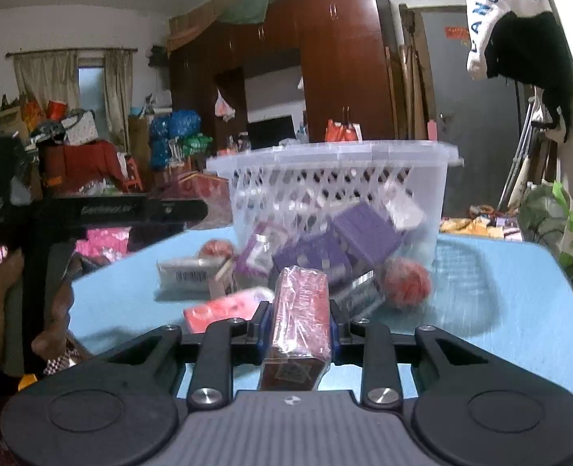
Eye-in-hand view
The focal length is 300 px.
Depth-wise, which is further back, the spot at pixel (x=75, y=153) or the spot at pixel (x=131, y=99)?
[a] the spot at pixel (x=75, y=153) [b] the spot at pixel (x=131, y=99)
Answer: [b] the spot at pixel (x=131, y=99)
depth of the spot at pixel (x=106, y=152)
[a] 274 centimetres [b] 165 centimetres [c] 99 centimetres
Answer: [a] 274 centimetres
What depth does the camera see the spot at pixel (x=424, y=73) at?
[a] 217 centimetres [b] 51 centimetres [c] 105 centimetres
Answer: [a] 217 centimetres
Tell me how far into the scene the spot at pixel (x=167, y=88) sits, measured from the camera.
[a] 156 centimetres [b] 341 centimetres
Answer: [b] 341 centimetres
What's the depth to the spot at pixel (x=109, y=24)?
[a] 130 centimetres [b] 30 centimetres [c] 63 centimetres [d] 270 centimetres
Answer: [d] 270 centimetres
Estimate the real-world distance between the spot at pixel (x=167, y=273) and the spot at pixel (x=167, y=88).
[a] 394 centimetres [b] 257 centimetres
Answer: [a] 394 centimetres
